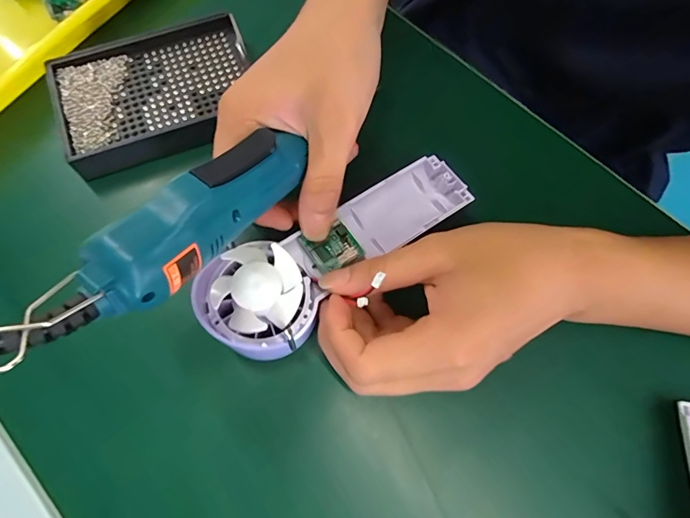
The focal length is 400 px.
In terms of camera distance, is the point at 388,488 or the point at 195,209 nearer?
the point at 195,209

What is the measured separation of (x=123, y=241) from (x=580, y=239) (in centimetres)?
20.6

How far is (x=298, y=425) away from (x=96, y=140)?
38.3cm

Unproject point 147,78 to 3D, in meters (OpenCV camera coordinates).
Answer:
(-0.145, -0.132, 0.283)

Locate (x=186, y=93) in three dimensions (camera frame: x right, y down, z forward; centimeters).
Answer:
(-11.5, -11.9, 28.1)

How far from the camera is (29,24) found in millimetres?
325

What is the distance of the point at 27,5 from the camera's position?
319mm

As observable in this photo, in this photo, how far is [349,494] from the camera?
0.41m

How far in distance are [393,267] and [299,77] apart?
106mm

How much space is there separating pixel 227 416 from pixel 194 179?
427mm

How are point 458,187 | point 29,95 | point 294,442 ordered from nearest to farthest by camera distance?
point 458,187, point 29,95, point 294,442

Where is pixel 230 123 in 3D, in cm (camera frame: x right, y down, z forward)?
(-6.0, -7.1, 20.5)

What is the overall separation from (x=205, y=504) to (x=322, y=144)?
1.411 ft

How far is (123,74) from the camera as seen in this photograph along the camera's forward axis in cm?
28.2

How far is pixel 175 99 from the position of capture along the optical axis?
0.28 metres

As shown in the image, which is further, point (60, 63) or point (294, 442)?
point (294, 442)

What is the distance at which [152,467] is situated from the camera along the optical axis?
457 mm

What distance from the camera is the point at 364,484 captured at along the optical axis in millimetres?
412

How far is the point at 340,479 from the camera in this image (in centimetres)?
42.8

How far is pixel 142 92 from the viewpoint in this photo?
27.9 cm

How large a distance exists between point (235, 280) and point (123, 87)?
0.607 ft

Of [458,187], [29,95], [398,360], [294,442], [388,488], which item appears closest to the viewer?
[398,360]

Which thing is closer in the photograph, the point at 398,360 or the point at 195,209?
the point at 195,209
